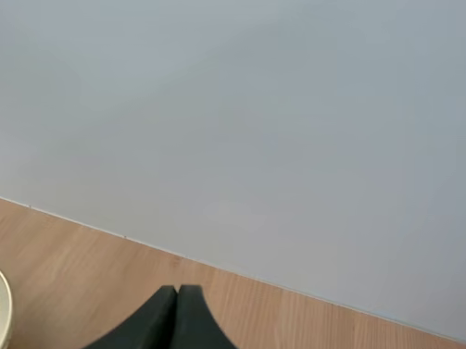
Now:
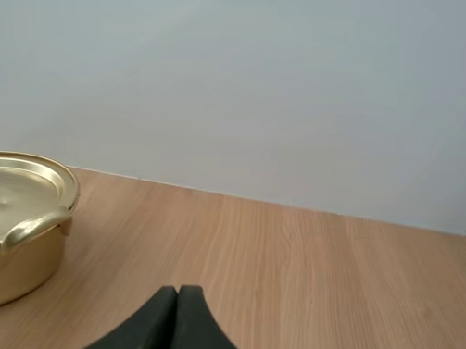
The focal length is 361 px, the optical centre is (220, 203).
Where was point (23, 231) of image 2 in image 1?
out of view
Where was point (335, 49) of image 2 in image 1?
[360, 139]
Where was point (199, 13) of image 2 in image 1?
[180, 78]
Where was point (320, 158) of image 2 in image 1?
[329, 252]
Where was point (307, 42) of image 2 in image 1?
[321, 126]
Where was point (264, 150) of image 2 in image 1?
[262, 234]
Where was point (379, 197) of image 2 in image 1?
[400, 300]
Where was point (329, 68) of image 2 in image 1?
[349, 159]
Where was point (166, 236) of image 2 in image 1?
hidden
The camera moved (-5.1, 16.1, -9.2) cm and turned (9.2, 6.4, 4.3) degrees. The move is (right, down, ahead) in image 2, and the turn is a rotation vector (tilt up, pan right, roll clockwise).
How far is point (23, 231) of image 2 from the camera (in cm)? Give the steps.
Same point in image 1: out of view, so can't triangulate
Estimated depth ≈ 24.6 cm
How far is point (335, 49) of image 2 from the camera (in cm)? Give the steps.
Same point in image 1: (360, 139)
Lens distortion: small
Without the rotation = (360, 139) rotated by (-9.2, -6.4, -4.3) degrees = (311, 191)
Shift in y = 191 - 49 = 142 px
Pixels from centre = 191 - 203 = -12 px
Depth = (focal length · move down - pixels from centre · move ahead) / shift = (361 · 16.1 - (-12) · (-9.2)) / 142 = (5812.1 - 110.4) / 142 = 5701.7 / 142 = 40.2 cm
